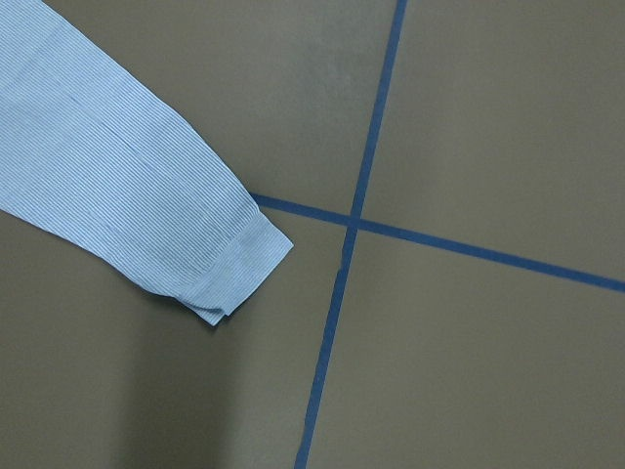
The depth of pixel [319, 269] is 0.409 m.
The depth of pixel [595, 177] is 0.436 m.
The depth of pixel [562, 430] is 0.408 m.
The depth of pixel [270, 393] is 0.395 m.
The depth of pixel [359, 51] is 0.435 m.
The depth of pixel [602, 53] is 0.452 m.
